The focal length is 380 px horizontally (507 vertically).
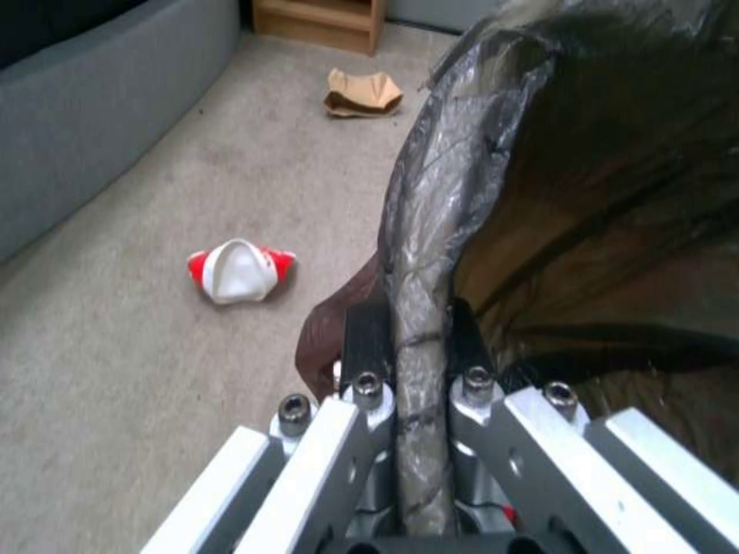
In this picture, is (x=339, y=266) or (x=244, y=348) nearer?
(x=244, y=348)

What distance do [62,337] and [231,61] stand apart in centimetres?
79.0

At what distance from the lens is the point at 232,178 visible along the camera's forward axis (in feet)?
2.445

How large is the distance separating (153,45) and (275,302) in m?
0.488

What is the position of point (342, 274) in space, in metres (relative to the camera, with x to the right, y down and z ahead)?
(-0.043, -0.009, 0.625)

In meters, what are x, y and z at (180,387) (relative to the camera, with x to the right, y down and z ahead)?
(-0.236, 0.099, 0.472)

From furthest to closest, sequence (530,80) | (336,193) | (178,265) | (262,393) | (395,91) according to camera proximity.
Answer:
(395,91) → (336,193) → (178,265) → (262,393) → (530,80)

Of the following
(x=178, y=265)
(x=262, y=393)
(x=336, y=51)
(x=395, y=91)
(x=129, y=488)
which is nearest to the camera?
(x=129, y=488)

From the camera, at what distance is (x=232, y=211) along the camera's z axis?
26.90 inches

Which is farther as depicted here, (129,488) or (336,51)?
(336,51)

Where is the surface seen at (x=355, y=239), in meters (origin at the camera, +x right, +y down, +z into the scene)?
(-0.025, -0.056, 0.677)

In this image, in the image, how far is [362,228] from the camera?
0.698 meters

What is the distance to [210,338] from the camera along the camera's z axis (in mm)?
519

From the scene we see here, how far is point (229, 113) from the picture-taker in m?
0.900

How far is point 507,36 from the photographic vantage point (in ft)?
0.389

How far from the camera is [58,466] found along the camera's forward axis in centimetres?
40.1

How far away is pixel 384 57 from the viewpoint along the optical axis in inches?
49.56

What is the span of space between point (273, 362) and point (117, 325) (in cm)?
21.7

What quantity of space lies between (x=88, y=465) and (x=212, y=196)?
40.2cm

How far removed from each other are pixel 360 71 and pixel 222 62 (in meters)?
0.401

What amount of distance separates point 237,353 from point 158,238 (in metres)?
0.237

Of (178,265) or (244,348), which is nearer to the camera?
(244,348)

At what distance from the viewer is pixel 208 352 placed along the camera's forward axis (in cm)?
50.6
